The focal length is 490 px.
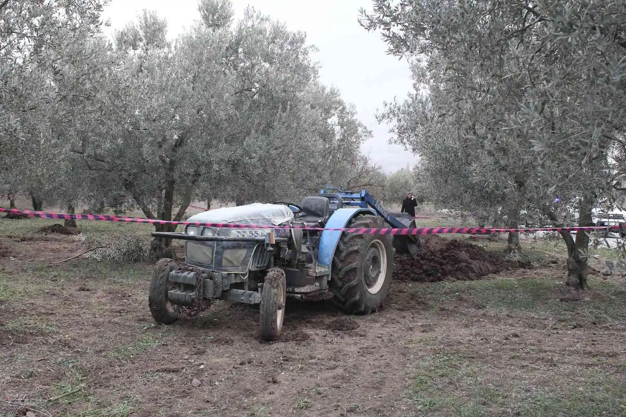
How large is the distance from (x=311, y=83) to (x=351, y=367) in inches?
698

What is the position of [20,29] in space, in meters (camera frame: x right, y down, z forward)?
(-3.93, -2.41, 6.63)

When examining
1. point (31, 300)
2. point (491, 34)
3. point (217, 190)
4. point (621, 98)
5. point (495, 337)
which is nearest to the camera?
point (621, 98)

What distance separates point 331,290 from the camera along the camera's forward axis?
6844 mm

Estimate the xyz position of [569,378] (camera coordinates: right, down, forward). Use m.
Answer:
(2.31, 1.53, 4.45)

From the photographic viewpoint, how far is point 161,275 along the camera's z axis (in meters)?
5.97

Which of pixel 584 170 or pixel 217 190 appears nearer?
pixel 584 170

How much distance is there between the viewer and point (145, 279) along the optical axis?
30.6 feet

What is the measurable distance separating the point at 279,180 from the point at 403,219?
3266 mm

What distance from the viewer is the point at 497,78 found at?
15.5 ft

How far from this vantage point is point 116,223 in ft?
68.0

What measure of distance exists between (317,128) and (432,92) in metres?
4.05

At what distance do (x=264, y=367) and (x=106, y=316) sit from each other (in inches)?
114

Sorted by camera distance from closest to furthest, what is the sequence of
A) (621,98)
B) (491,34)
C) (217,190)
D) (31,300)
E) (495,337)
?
1. (621,98)
2. (491,34)
3. (495,337)
4. (31,300)
5. (217,190)

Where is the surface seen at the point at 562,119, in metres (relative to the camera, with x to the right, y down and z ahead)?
(1.75, -0.62, 3.46)

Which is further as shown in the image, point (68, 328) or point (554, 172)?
point (68, 328)

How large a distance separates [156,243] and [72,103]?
4.32 meters

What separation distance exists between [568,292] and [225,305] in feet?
17.9

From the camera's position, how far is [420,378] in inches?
175

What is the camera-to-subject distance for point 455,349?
5.29m

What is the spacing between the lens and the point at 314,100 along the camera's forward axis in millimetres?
20094

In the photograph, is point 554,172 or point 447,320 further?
point 447,320

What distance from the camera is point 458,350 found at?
5250 millimetres
